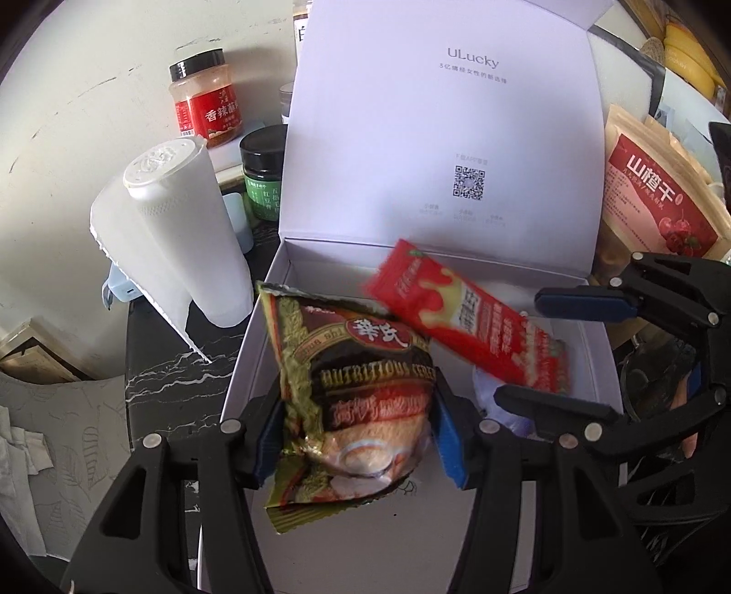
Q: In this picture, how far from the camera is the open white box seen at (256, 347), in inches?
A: 5.3 in
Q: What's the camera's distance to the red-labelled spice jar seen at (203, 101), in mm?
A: 191 mm
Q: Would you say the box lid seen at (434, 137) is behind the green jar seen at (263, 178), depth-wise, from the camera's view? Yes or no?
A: no
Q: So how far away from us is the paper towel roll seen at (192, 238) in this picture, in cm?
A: 12.6 cm
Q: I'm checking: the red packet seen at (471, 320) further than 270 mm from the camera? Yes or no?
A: no
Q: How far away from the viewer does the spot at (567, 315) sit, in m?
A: 0.114 m
